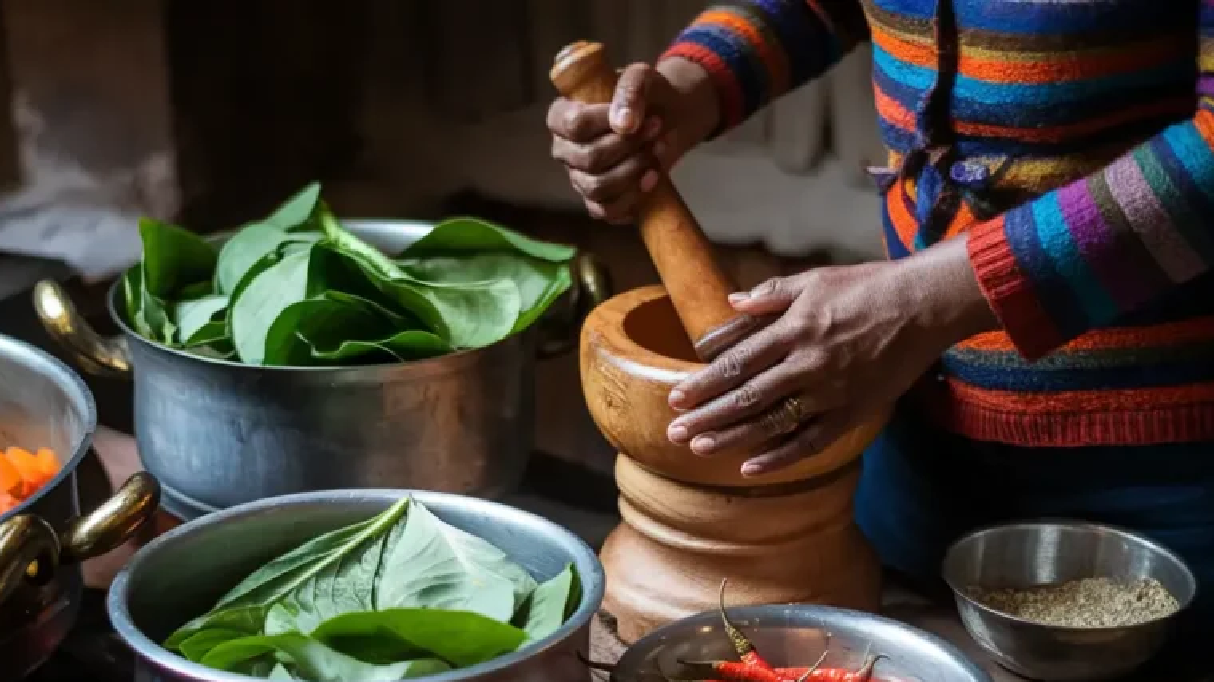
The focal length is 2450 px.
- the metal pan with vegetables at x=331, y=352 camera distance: 1.51 m
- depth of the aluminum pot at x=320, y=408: 1.48 m
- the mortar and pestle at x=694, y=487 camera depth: 1.44 m
